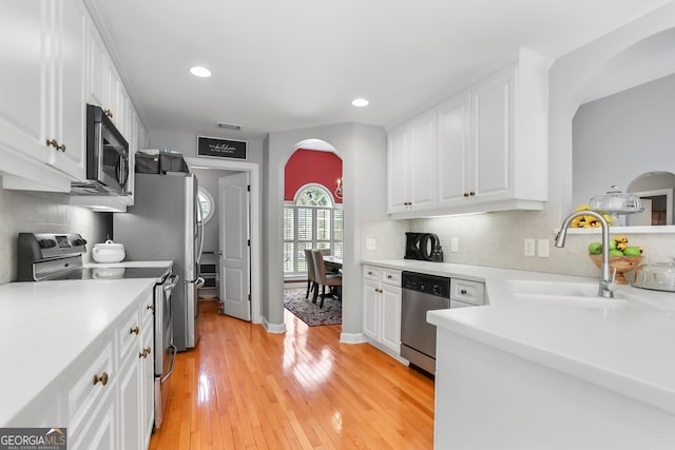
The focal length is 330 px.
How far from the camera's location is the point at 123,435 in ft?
4.02

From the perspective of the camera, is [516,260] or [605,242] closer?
[605,242]

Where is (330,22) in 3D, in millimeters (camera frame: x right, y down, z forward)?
(-41, -1200, 1968)

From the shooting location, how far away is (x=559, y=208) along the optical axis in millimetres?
2279

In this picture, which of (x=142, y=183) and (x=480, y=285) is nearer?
(x=480, y=285)

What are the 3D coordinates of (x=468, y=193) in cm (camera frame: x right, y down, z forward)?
(105, -25, 265)

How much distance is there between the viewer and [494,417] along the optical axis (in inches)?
33.7

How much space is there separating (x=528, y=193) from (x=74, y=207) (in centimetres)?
327

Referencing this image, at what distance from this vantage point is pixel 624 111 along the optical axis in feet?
9.50

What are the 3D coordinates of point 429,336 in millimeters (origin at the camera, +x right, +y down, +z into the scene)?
(733, 888, 2637)

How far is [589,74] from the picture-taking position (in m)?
2.14

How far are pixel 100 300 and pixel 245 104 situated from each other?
95.2 inches

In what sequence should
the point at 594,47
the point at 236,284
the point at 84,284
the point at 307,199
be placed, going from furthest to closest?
the point at 307,199, the point at 236,284, the point at 594,47, the point at 84,284

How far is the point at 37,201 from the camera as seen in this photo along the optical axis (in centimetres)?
191

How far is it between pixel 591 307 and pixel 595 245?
0.81 metres

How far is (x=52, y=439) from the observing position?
65 centimetres

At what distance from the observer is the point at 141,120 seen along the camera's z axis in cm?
359

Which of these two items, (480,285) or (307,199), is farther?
(307,199)

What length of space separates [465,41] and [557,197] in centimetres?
122

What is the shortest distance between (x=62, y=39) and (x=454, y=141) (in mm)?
2571

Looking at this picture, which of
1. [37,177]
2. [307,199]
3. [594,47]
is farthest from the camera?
[307,199]

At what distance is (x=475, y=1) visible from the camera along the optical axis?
5.82 feet

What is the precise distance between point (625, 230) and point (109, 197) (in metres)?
3.40
